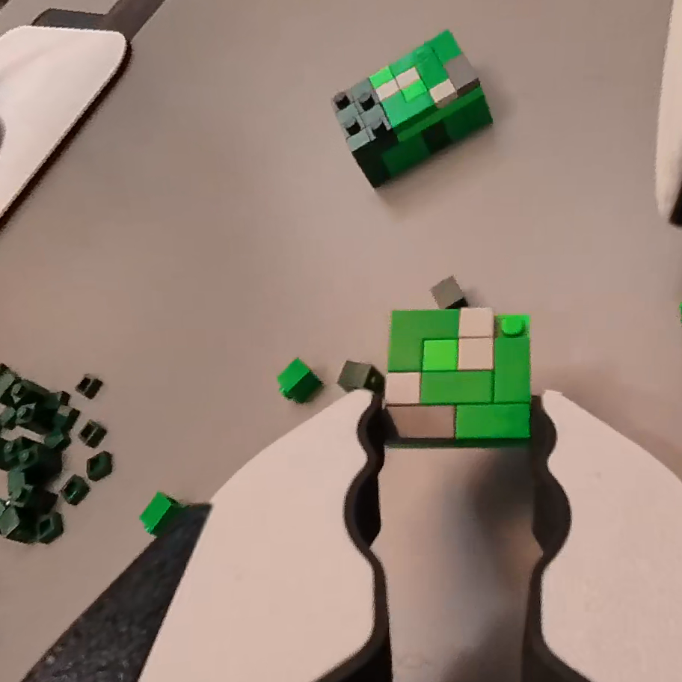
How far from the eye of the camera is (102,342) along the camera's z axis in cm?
26.4

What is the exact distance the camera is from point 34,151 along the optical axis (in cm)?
37.3

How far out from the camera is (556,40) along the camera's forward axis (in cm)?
22.3

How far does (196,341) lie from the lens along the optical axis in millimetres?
236

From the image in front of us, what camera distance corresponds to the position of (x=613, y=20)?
0.214 meters

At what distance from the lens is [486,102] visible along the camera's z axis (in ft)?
0.738

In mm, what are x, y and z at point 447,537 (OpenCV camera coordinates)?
(28, 52, 146)

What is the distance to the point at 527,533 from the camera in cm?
13.6

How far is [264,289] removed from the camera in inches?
9.16

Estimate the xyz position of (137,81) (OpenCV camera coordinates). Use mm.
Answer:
(-98, -127, 368)

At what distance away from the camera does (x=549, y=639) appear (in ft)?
0.210
